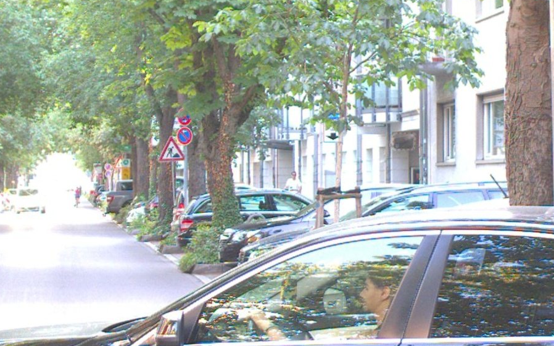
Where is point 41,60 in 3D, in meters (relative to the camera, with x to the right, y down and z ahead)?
(-8.68, -4.09, 78.04)

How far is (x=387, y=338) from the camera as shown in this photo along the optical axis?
9222 mm

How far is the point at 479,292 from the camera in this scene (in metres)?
7.89

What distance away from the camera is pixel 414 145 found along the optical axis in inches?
2264

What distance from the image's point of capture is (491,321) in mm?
7877

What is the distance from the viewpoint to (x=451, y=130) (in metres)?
51.8

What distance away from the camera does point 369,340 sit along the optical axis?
9280 millimetres

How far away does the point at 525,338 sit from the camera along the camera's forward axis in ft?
27.5

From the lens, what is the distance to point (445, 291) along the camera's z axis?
777 centimetres

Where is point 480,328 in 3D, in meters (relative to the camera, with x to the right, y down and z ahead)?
(0.76, 0.58, 7.87)

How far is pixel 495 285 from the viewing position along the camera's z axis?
26.0 feet
